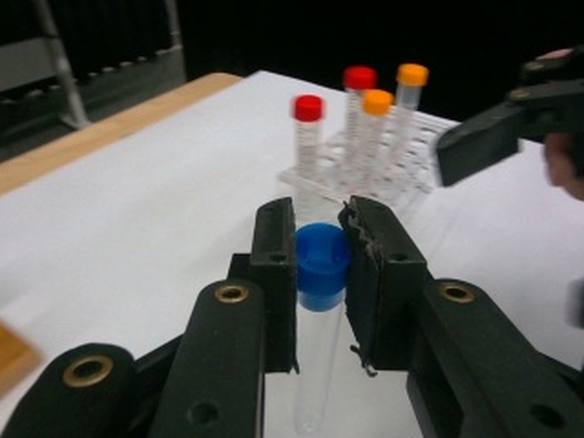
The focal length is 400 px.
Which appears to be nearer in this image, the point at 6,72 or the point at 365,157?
the point at 365,157

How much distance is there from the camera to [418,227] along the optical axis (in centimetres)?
35.9

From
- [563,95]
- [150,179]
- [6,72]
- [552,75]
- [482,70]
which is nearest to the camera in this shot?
[563,95]

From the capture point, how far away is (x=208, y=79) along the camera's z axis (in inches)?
26.23

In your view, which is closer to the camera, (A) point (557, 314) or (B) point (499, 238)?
(A) point (557, 314)

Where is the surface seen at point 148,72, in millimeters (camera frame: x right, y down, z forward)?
(-832, -854, 2264)

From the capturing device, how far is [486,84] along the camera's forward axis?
0.864 metres

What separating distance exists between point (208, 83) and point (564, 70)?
562mm

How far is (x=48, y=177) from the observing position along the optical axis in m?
0.398

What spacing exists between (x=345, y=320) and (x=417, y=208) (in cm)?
15.6

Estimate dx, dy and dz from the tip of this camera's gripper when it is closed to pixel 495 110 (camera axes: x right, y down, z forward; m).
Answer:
(0.084, -0.055, 0.067)

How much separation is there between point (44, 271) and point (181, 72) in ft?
7.208

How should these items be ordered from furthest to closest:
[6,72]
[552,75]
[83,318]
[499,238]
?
[6,72], [499,238], [83,318], [552,75]

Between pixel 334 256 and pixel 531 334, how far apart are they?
0.252 m

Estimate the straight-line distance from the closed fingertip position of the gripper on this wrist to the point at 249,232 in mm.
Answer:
238

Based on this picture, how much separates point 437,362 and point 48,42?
1.834 m

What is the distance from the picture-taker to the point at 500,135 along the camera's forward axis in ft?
0.584

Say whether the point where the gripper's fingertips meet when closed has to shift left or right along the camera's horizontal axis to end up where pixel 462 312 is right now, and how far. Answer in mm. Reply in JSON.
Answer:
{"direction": "right", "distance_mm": 20}

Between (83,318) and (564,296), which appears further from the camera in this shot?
(564,296)

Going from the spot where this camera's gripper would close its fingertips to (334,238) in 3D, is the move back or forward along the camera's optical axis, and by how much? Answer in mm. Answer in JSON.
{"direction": "back", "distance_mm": 19}

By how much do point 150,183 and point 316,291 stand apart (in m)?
0.347

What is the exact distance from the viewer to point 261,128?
0.494m

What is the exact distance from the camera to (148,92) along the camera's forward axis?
6.703ft

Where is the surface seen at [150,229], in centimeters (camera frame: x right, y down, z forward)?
(-12.5, 0.9, 34.5)

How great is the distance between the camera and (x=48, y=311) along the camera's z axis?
0.900 ft

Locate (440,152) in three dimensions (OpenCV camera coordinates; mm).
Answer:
(65, -29, 176)

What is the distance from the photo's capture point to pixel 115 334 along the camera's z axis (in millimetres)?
263
